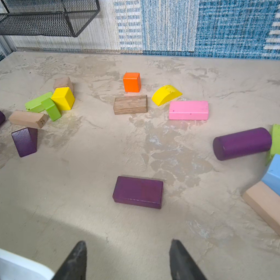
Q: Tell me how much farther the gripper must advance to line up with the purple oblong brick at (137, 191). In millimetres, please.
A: 118 mm
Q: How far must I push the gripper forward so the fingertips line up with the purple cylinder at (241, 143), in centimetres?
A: 14.7 cm
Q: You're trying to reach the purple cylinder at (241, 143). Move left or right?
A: right
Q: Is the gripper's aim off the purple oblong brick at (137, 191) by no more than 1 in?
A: no
